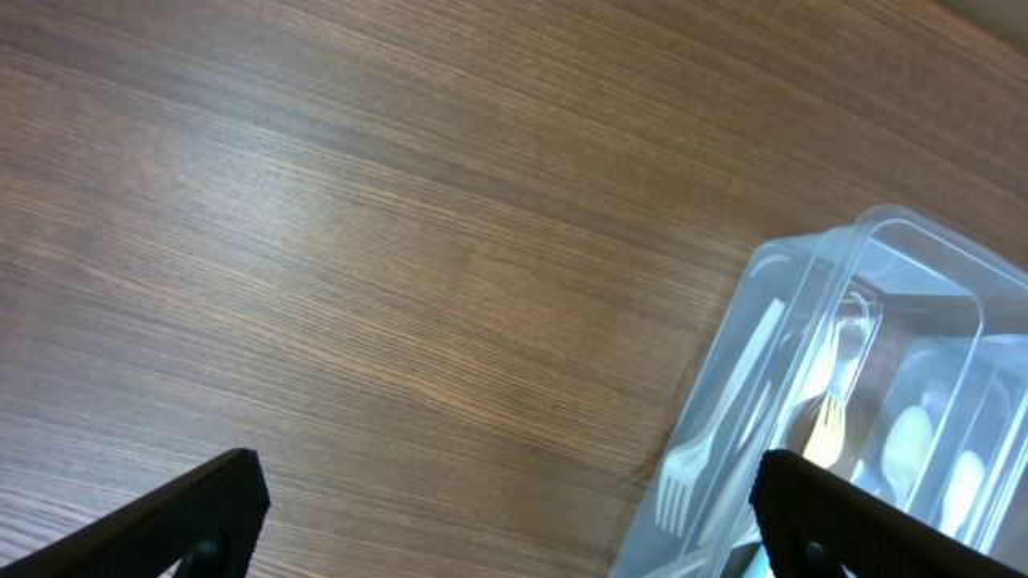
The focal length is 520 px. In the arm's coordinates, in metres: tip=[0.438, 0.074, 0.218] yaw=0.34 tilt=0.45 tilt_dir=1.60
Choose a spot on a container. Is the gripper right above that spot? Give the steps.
Container: at (876, 318)
Where the gripper would land: (459, 333)
Offset right in the picture ~ 0.289 m
Offset up in the picture ~ 0.008 m
Picture right, in the arm's axes = (cos(yaw), sin(yaw)) = (cos(0.34), sin(0.34)) = (0.943, 0.333)
Picture up, in the arm's axes = (-sin(yaw), cos(yaw)) = (-0.333, 0.943)
Move = offset right * picture right + offset up * picture up = 0.289 * (0.943, 0.333) + 0.008 * (-0.333, 0.943) = (0.270, 0.104) m
New position = tip + move = (0.438, 0.074) + (0.270, 0.104) = (0.708, 0.178) m
Length of the move = sqrt(0.270**2 + 0.104**2) = 0.289 m
Lined up (within 0.02 m)? 0.289 >= 0.02, so no
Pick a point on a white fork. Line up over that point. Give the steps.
White fork: at (686, 458)
Where the gripper would land: (459, 333)
Offset right in the picture ~ 0.151 m
Offset up in the picture ~ -0.085 m
Picture right, in the arm's axes = (cos(yaw), sin(yaw)) = (cos(0.34), sin(0.34)) = (0.943, 0.333)
Picture up, in the arm's axes = (-sin(yaw), cos(yaw)) = (-0.333, 0.943)
Move = offset right * picture right + offset up * picture up = 0.151 * (0.943, 0.333) + (-0.085) * (-0.333, 0.943) = (0.171, -0.030) m
New position = tip + move = (0.438, 0.074) + (0.171, -0.030) = (0.609, 0.044) m
Length of the move = sqrt(0.171**2 + (-0.030)**2) = 0.174 m
Lined up already (within 0.02 m)? 0.174 >= 0.02, so no
